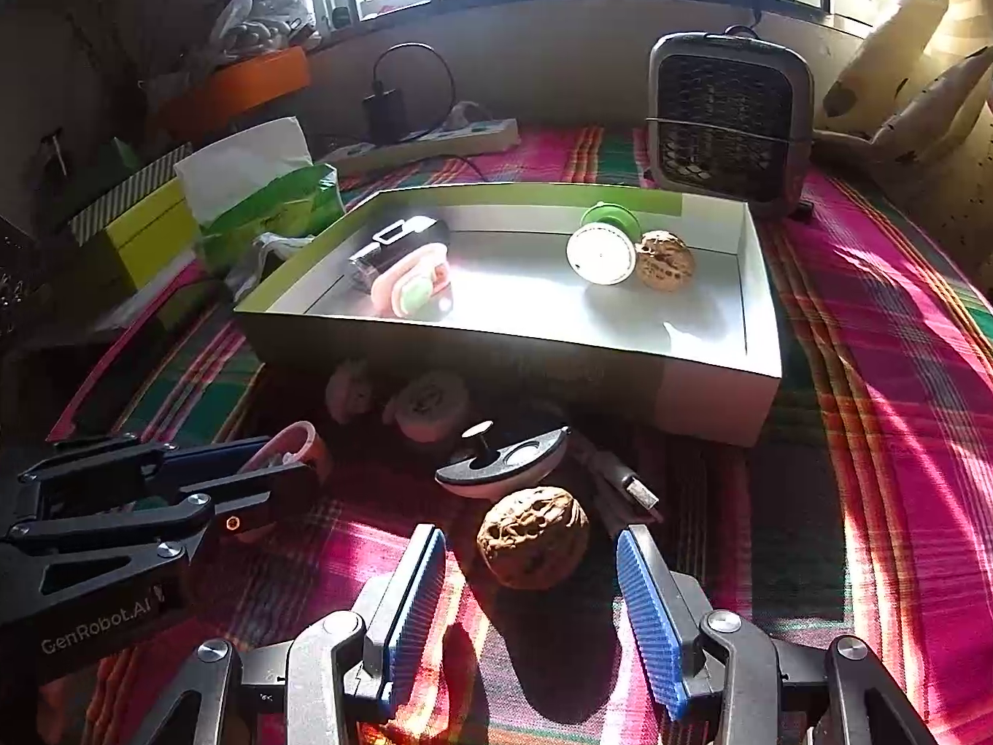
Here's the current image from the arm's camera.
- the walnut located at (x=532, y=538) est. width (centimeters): 2.9
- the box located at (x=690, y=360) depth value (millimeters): 127
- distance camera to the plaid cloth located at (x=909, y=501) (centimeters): 12.2
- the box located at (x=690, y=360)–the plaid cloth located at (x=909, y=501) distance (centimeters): 10.7
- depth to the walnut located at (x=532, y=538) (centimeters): 11.1
